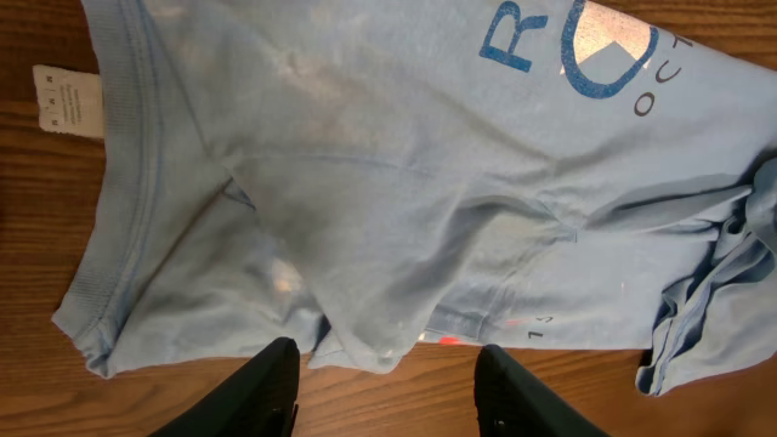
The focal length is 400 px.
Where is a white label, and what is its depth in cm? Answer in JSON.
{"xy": [69, 100], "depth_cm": 16.2}
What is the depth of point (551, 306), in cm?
28.2
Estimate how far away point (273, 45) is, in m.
0.171
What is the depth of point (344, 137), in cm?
19.7
